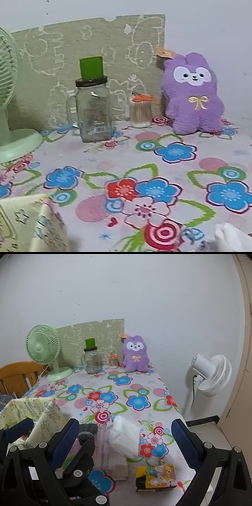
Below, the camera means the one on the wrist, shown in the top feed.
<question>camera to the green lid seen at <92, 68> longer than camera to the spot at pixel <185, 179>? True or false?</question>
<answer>True.</answer>
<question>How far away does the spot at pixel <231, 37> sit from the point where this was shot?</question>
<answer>Approximately 27.0 inches.</answer>
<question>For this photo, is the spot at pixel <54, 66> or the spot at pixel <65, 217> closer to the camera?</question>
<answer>The spot at pixel <65, 217>, I think.</answer>
